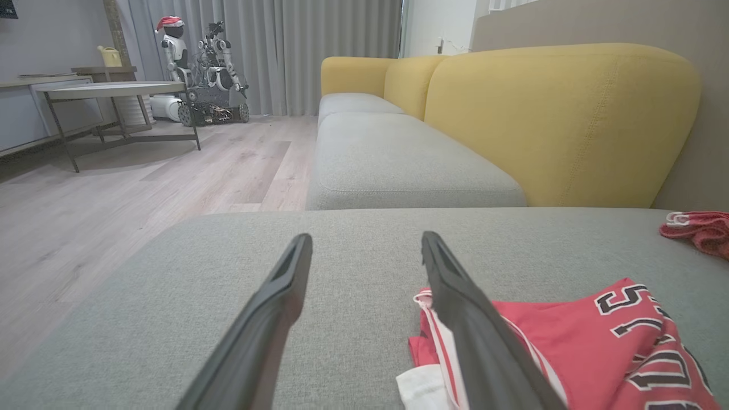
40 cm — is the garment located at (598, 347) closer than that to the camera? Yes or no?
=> Yes.
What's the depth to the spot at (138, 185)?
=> Roughly 144 cm from the viewpoint.
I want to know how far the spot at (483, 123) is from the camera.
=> Approximately 99 cm.
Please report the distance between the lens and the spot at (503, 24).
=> Maybe 137 cm.
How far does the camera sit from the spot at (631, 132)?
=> I'd estimate 59 cm.
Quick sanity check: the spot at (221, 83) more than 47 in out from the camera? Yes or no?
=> Yes.
